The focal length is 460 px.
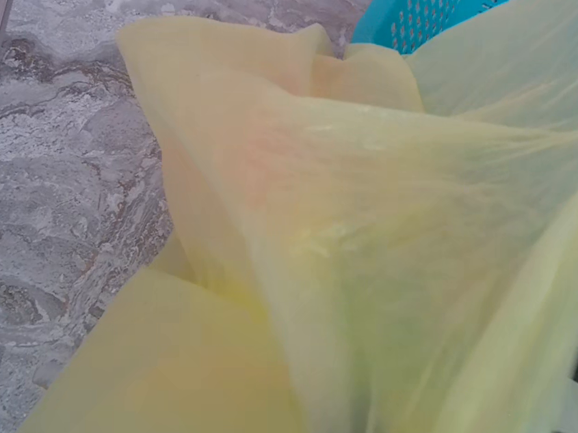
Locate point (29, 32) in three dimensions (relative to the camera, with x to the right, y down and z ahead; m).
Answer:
(-0.213, -0.146, 0.401)

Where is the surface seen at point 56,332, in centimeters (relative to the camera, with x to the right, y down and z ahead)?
(-15.4, 7.1, 35.0)

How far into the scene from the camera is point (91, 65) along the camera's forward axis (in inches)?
15.34

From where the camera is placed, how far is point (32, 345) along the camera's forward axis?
1.147 ft

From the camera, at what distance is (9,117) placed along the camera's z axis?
38.7cm

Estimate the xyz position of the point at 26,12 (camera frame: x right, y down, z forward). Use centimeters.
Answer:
(-21.8, -16.4, 40.6)

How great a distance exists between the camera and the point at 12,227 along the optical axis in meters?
0.368

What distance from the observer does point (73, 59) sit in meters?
0.392

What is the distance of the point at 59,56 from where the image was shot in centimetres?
39.4

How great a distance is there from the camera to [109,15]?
397mm

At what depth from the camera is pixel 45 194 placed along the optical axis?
37.1cm

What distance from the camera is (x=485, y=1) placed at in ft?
1.196

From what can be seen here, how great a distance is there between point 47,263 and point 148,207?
0.250ft

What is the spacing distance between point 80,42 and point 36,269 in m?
0.172
